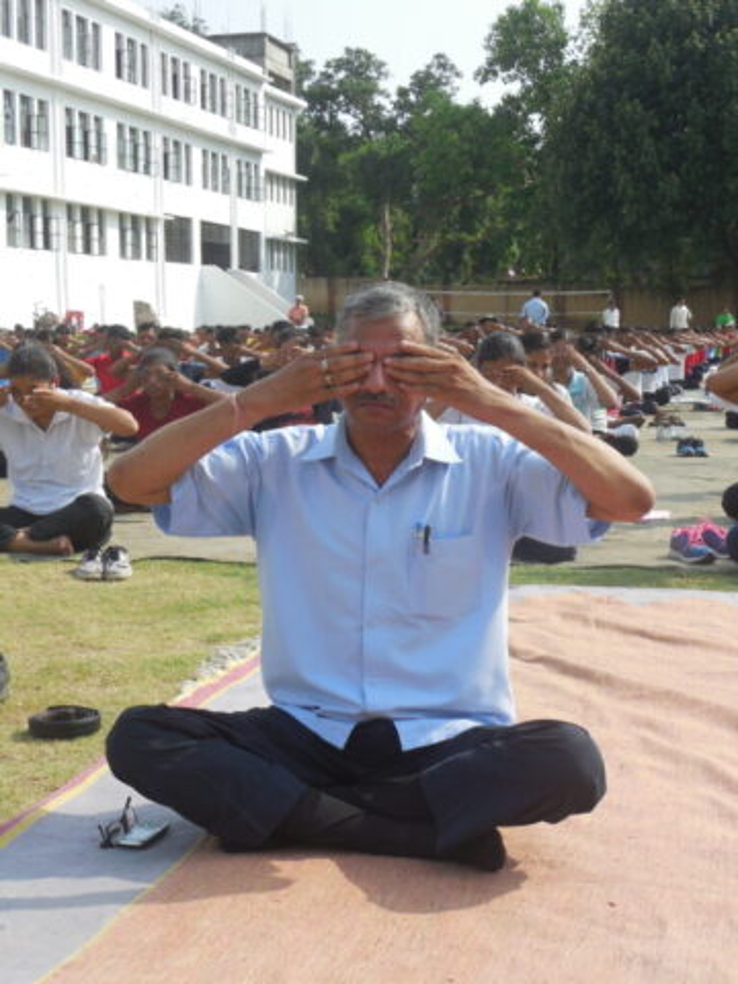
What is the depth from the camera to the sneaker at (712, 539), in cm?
643.5
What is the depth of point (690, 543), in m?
6.33
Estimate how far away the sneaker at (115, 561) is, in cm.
599.3
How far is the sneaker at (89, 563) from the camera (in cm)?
599.3
